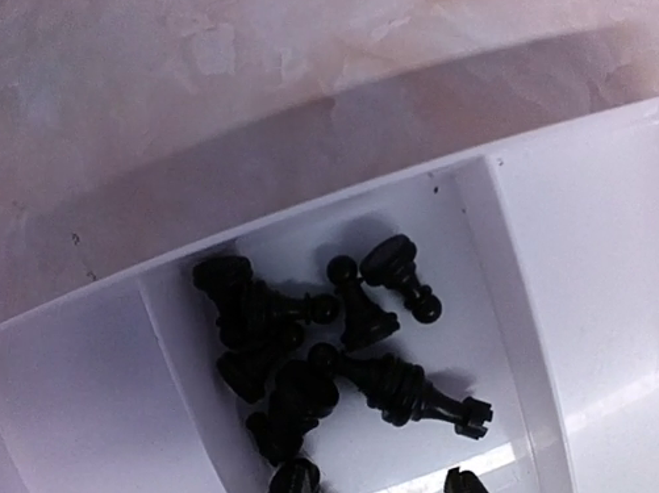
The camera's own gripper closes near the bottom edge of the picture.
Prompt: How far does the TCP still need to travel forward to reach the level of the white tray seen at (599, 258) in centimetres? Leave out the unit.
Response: 5.4

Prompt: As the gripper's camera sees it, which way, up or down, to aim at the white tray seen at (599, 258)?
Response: up

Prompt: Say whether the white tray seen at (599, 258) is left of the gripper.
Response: no

